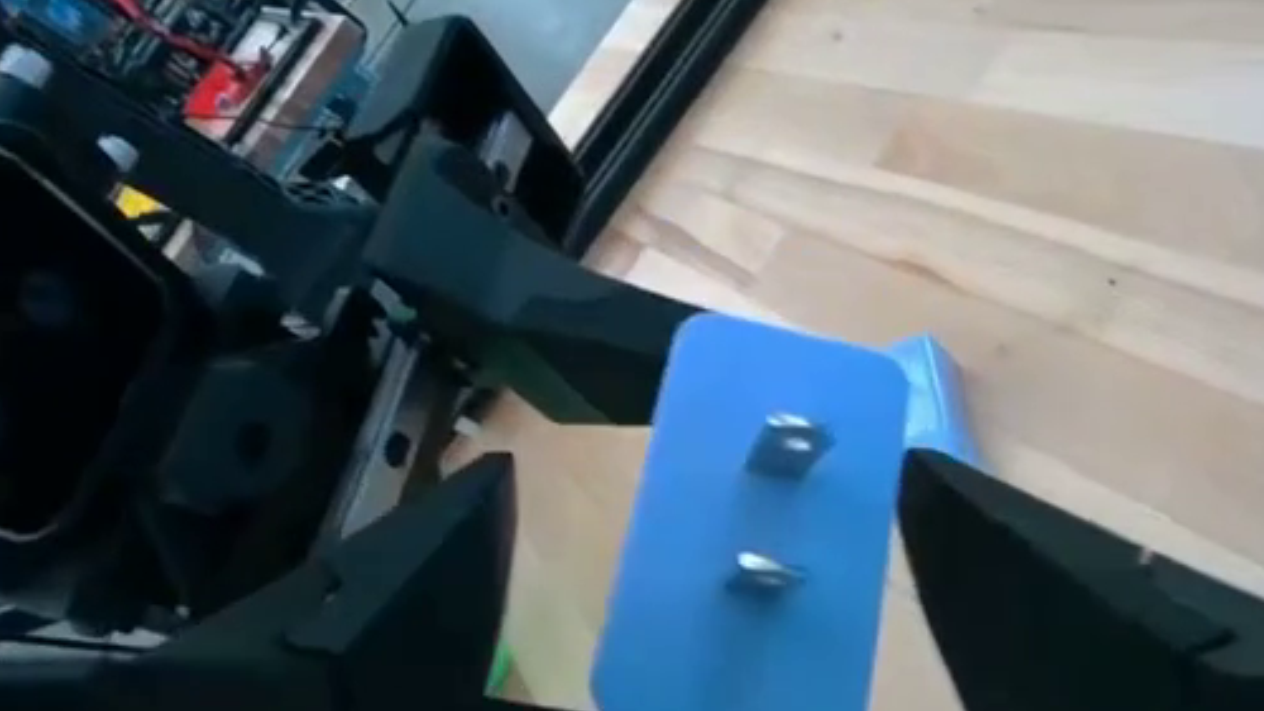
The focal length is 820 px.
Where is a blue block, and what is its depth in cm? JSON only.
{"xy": [731, 664], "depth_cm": 9.0}
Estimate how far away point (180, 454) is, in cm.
11.9
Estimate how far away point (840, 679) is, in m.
0.09
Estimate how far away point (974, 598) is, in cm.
8.7
